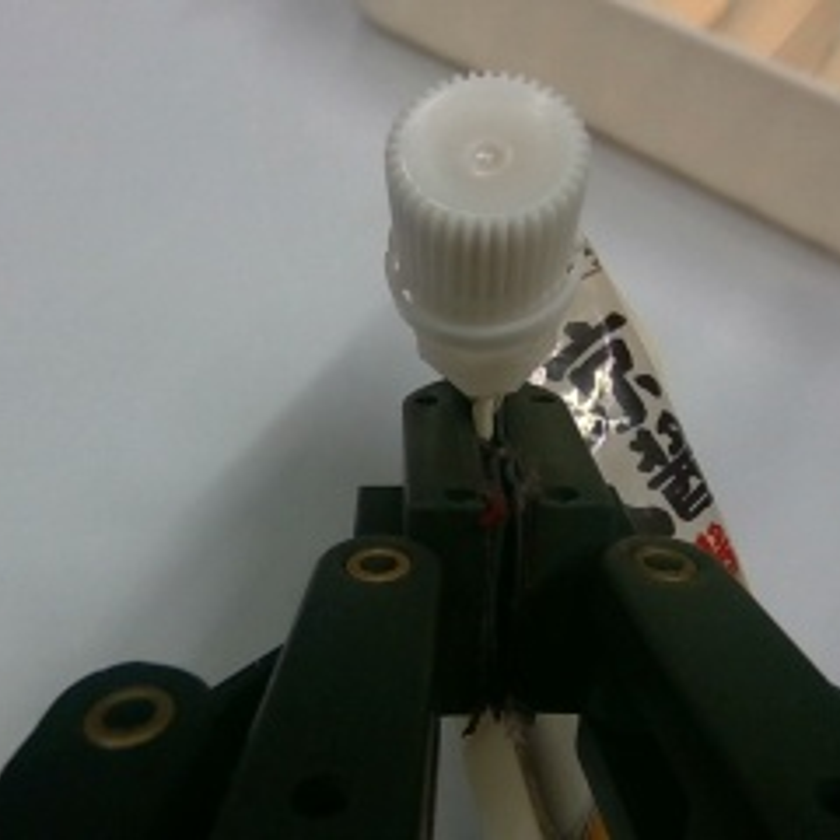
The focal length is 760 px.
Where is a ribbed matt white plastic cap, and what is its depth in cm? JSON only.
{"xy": [484, 148], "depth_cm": 8.0}
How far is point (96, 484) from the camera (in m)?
0.19
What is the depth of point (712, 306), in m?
0.21
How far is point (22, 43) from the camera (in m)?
0.27
